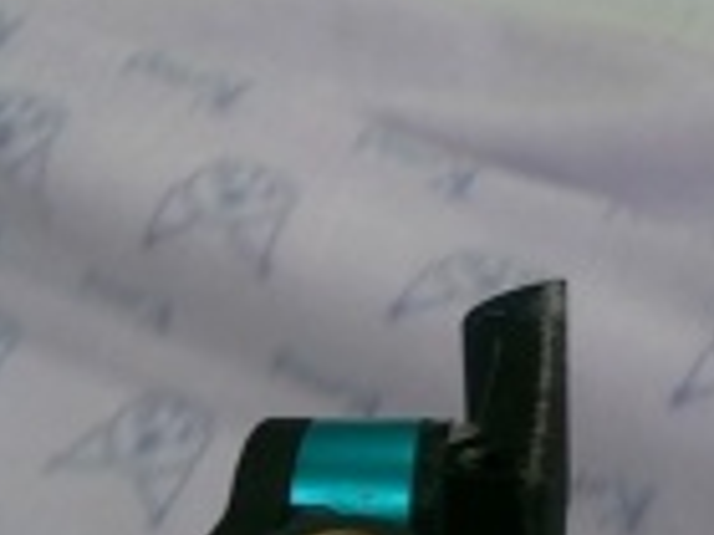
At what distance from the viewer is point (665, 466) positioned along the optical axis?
18.2 cm

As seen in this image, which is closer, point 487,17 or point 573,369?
point 573,369

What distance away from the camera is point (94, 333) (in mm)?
243

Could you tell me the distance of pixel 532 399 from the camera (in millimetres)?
84

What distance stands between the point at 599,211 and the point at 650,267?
1.9 centimetres

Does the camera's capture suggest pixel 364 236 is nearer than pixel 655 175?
Yes

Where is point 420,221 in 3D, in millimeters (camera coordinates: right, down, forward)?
(13, -9, 221)

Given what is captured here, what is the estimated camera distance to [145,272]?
23.5 centimetres

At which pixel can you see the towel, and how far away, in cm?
(12,236), 25.0 cm

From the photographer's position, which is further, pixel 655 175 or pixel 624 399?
pixel 655 175

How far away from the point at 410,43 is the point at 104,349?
4.52 inches

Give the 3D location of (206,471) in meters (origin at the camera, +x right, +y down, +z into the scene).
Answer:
(-0.027, 0.038, 0.215)

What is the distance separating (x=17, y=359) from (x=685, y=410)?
0.453 feet

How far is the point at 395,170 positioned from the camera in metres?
0.233

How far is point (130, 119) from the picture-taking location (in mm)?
243

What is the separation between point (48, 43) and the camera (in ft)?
0.856

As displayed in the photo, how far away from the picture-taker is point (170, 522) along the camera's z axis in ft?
0.687

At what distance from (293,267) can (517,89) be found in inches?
3.52
